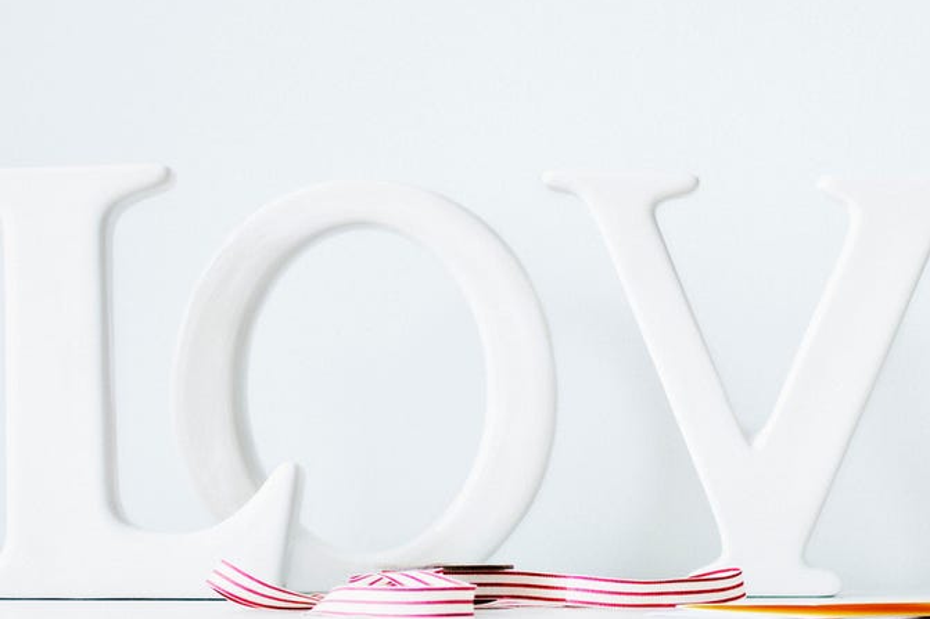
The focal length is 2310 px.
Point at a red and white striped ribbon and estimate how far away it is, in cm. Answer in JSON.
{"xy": [477, 593], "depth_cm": 127.0}
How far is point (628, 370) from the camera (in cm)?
153.3
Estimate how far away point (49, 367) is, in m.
1.313
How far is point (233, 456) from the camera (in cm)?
133.5
